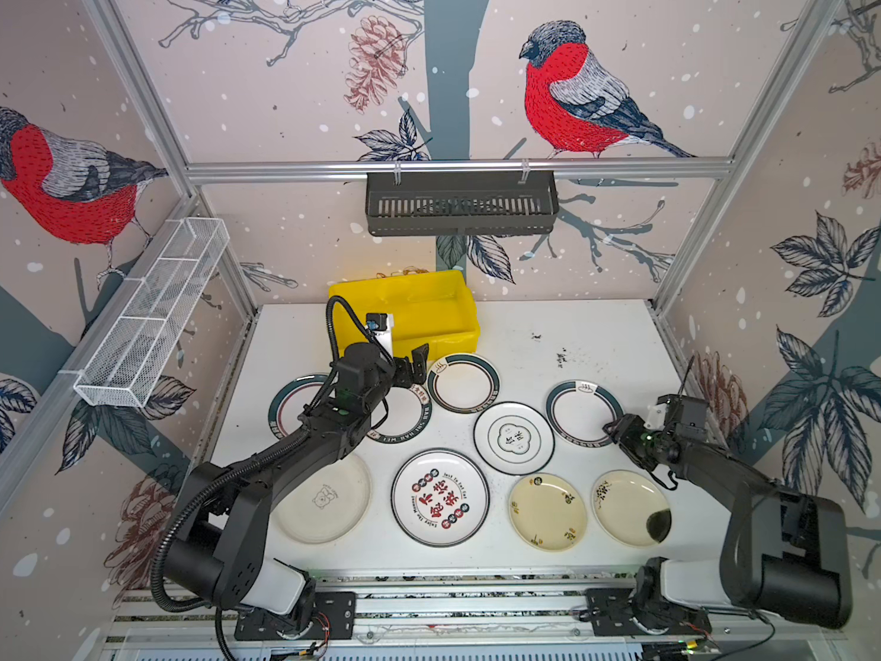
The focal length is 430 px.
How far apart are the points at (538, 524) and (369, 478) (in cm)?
34.6
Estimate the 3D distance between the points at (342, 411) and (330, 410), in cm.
1.8
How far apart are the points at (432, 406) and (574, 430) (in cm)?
32.8
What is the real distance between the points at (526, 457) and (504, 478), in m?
0.067
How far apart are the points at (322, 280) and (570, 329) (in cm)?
71.7
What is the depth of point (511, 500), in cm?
86.6
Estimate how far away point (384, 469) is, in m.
0.923
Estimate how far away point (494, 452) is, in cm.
94.5
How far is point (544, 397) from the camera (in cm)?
104.0
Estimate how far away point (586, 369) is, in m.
1.109
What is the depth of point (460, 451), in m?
0.948
